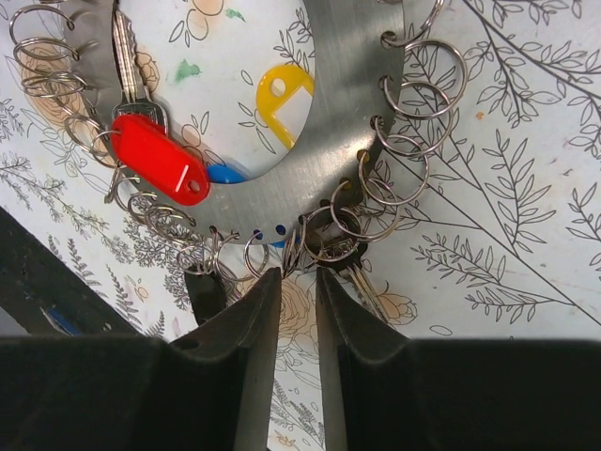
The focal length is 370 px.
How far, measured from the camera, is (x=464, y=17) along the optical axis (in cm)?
9.9

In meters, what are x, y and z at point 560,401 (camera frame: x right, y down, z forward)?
(0.022, 0.014, 0.031)

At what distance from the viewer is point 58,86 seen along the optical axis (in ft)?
0.555

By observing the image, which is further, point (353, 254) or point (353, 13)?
point (353, 254)

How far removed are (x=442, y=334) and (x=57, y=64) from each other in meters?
0.203

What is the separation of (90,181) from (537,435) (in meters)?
0.211

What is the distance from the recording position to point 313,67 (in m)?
0.119

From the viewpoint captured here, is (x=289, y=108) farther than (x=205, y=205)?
No

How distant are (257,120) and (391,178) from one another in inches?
2.10

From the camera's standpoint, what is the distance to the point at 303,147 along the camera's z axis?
0.127 metres

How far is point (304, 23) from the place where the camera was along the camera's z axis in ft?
0.375

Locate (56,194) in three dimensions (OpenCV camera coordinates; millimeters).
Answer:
(-139, -20, 208)

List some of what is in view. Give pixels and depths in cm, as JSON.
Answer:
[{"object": "red key", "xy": [155, 160], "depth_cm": 15.1}, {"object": "small yellow key", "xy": [282, 99], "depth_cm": 12.8}]

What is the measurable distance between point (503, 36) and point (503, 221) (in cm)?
5.5

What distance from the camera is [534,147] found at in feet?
0.347

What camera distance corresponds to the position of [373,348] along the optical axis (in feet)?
0.234

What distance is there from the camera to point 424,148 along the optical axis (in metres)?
0.118

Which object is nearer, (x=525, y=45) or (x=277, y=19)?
(x=525, y=45)
